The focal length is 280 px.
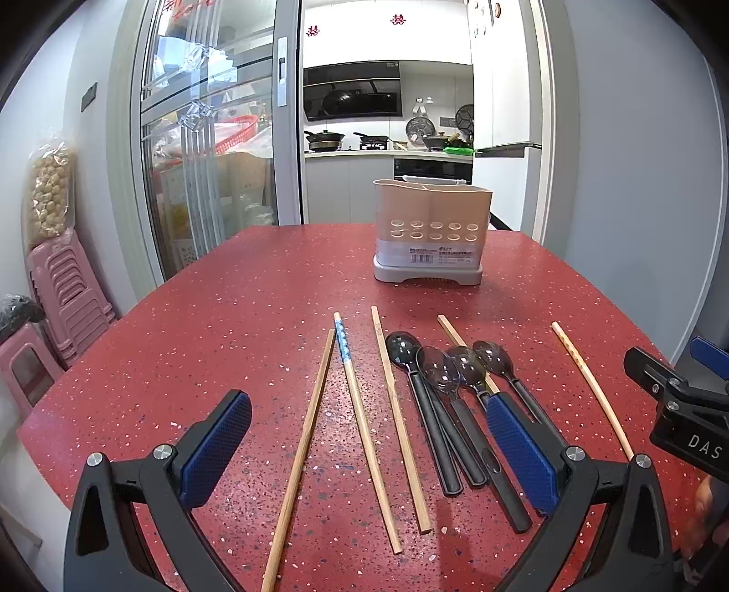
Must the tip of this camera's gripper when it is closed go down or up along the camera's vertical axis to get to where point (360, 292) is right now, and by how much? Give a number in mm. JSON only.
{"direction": "up", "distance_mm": 59}

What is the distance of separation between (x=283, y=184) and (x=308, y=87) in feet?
7.154

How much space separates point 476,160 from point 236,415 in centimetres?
159.7

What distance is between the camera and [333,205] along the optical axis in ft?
6.890

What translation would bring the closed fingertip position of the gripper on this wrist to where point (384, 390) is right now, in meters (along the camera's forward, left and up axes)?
(0.083, -0.014, -0.027)

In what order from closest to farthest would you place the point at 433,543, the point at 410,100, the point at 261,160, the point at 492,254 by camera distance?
the point at 433,543
the point at 492,254
the point at 261,160
the point at 410,100

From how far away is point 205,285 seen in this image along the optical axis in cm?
39.4

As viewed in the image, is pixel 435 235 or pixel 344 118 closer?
pixel 435 235

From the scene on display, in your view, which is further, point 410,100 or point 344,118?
point 344,118

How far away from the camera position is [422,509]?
12.4 cm

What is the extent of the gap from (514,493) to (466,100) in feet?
8.960

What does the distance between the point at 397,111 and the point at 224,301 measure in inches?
97.02

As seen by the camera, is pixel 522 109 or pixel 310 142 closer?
pixel 522 109

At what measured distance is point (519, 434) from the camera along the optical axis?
0.077m

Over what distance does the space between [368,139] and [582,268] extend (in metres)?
1.980

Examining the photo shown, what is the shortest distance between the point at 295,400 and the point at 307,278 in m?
0.226

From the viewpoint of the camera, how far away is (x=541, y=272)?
16.69 inches

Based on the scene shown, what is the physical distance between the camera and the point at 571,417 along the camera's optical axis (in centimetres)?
17.0

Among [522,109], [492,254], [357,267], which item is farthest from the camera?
[522,109]

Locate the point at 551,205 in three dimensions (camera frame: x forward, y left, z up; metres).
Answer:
(0.518, -0.427, 0.248)

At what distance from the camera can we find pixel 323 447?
16.7cm

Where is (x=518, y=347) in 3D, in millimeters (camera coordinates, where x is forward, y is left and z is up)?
(252, -152, -36)

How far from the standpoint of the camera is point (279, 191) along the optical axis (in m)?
0.687

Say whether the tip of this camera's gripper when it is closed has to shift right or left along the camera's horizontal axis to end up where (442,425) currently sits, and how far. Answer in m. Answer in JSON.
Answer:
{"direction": "right", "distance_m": 0.052}

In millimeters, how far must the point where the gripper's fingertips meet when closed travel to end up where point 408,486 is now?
73

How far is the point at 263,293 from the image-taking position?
1.177ft

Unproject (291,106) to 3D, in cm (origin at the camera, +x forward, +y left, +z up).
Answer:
(56.0, 19.4, 52.4)
